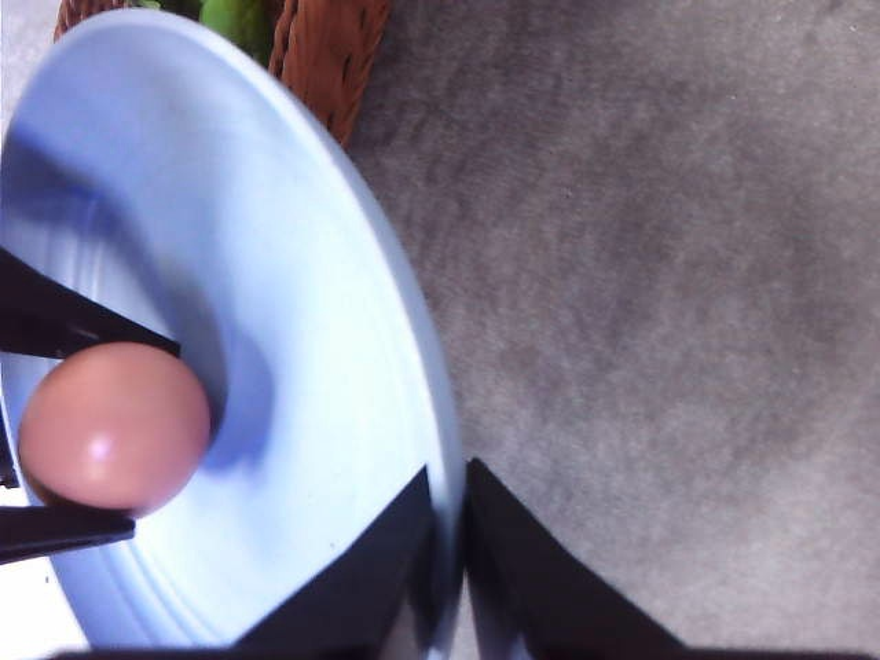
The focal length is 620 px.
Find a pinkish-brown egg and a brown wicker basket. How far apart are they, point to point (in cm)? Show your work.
Pinkish-brown egg: pixel (114, 429), depth: about 15.5 cm
Brown wicker basket: pixel (325, 44), depth: about 22.2 cm
Gap across the image: about 13.2 cm
Depth gap = 22.2 - 15.5 = 6.7 cm
Distance = sqrt(gap across the image^2 + depth gap^2) = sqrt(13.2^2 + 6.7^2) = 14.8 cm
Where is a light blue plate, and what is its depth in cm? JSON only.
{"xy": [172, 186], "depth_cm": 16.8}
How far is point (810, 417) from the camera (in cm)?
16.8
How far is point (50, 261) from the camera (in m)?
0.20
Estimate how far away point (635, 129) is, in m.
0.20
